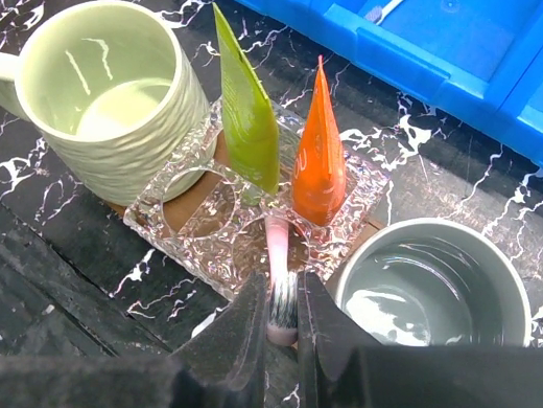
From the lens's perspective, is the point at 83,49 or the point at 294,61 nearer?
the point at 83,49

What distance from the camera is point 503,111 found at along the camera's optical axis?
0.300 m

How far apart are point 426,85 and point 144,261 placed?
24.0cm

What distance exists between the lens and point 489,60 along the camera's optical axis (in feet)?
1.228

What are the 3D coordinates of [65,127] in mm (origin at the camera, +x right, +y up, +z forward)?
(-131, 49, 295)

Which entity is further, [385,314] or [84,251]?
[84,251]

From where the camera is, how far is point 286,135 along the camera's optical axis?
240mm

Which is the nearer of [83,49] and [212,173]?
[212,173]

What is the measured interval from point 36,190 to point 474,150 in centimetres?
34.2

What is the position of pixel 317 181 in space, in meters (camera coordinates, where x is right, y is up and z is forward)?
(0.020, 0.009, 0.190)

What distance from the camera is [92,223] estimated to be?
0.343 m

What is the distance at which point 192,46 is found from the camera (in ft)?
1.293

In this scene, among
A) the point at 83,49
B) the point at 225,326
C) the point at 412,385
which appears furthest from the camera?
the point at 83,49

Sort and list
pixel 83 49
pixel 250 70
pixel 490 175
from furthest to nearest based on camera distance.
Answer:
pixel 490 175 → pixel 83 49 → pixel 250 70

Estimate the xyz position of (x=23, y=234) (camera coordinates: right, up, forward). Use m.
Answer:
(-0.184, -0.023, 0.342)

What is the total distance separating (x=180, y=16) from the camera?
0.406 metres

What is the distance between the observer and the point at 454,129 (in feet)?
1.171

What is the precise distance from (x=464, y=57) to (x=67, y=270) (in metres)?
0.357

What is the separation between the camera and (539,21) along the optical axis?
0.266 m

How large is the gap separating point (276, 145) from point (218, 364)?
15.1 centimetres

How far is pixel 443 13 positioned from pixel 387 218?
0.643 ft

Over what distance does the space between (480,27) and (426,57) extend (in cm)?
11.2

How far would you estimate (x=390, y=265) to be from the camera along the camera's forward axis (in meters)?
0.281
